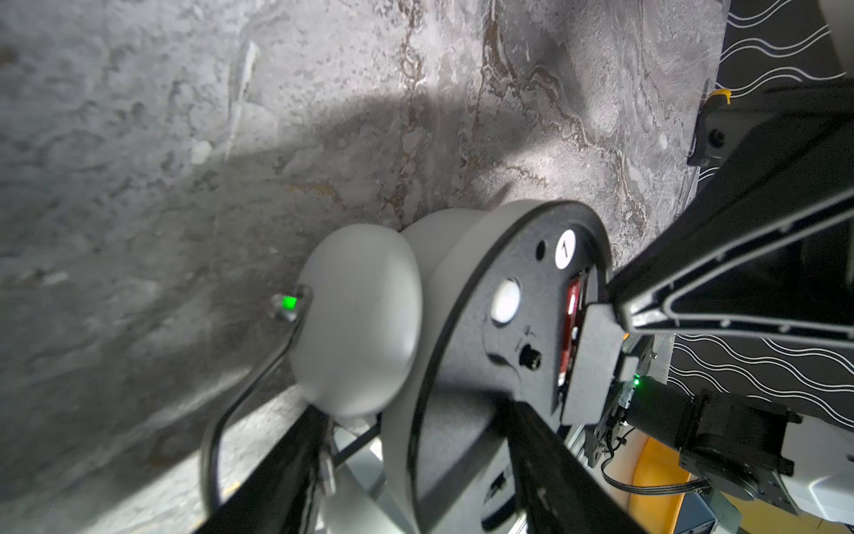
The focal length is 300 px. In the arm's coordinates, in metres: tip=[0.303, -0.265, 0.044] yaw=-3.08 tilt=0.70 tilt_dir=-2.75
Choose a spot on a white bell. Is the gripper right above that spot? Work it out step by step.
White bell: pixel (360, 318)
Spot straight below the gripper: (421, 421)
Gap right in the image ≈ -0.022 m
Gap up in the image ≈ 0.043 m
Image right, in the arm's axes = (cos(yaw), sin(yaw)) = (cos(-3.08), sin(-3.08)) = (-0.998, -0.062)
Image up, in the arm's axes = (-sin(yaw), cos(yaw)) = (0.062, -0.998)
Move = gap right * image right + gap up * image up = -0.022 * (-0.998, -0.062) + 0.043 * (0.062, -0.998) = (0.025, -0.042) m
Target = tip + move = (0.303, -0.265) + (0.025, -0.042) = (0.328, -0.307) m
Distance to move = sqrt(0.025^2 + (-0.042)^2) = 0.049 m
Lined up (within 0.02 m)? 0.049 >= 0.02, so no
